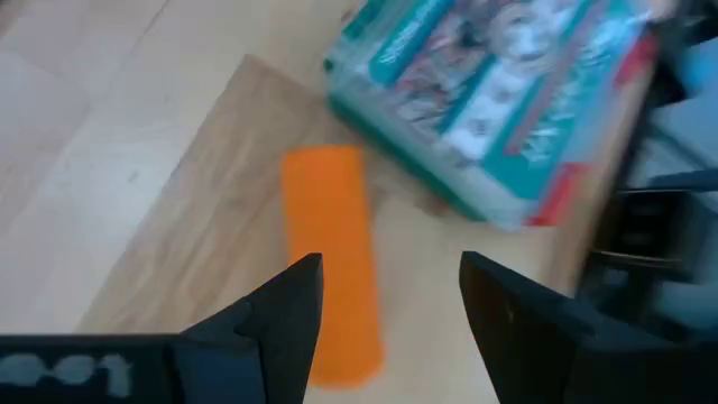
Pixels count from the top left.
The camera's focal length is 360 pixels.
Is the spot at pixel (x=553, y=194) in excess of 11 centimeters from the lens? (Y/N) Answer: Y
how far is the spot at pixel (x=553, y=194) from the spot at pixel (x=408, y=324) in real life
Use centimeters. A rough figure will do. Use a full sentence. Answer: distance from the spot at pixel (x=408, y=324) to the spot at pixel (x=553, y=194) is roughly 10 centimeters
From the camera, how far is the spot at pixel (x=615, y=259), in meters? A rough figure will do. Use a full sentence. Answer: The range from the camera to the spot at pixel (x=615, y=259) is 0.21 meters.
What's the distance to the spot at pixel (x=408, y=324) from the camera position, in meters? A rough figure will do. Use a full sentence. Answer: The distance from the camera to the spot at pixel (x=408, y=324) is 0.20 meters.
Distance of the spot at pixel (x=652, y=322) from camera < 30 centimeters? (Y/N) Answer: Y
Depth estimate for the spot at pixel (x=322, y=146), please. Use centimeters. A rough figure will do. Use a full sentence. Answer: In camera coordinates, the spot at pixel (x=322, y=146) has a depth of 19 centimeters.
